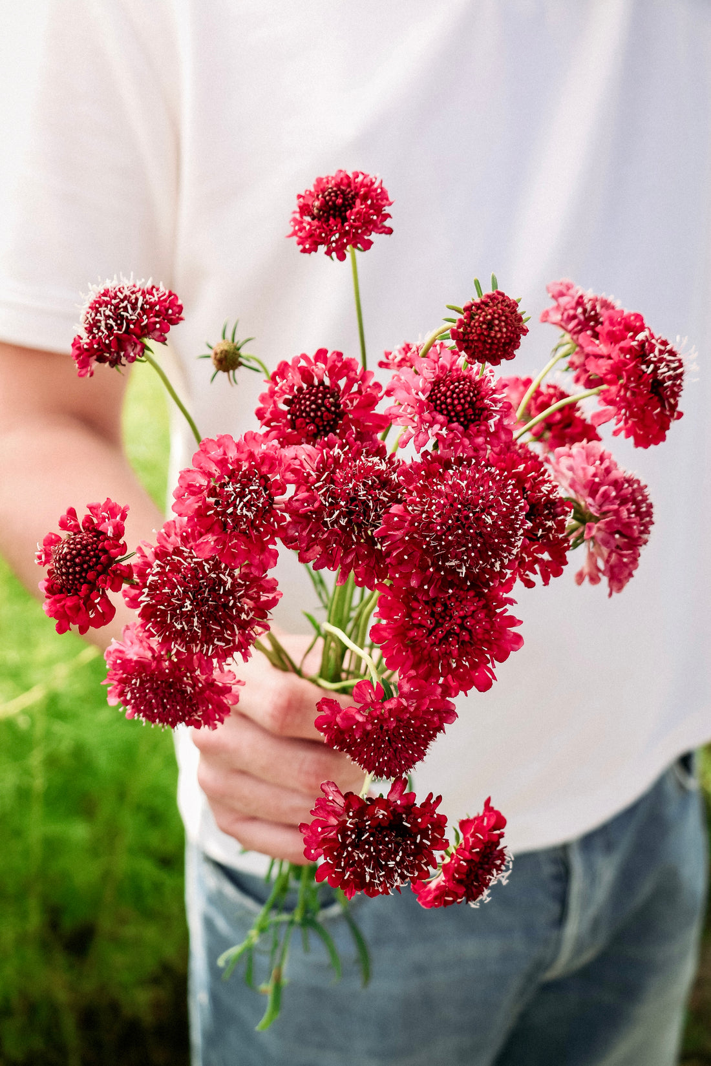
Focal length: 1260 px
I'm curious how long the pink flower head @ 604,512 is.
A: 6 centimeters
B: 3 centimeters

A

For a 65 centimeters opening, is the bouquet of red flowers @ 376,548 narrow enough?
A: Yes
B: No

A

How far into the scene is the pink flower head @ 604,512, counting from the camera?
A: 23 centimeters
B: 68 centimeters
C: 33 centimeters
D: 47 centimeters

D

What distance is the bouquet of red flowers @ 376,548 from the camera at?
A: 43 centimeters
B: 30 centimeters

A

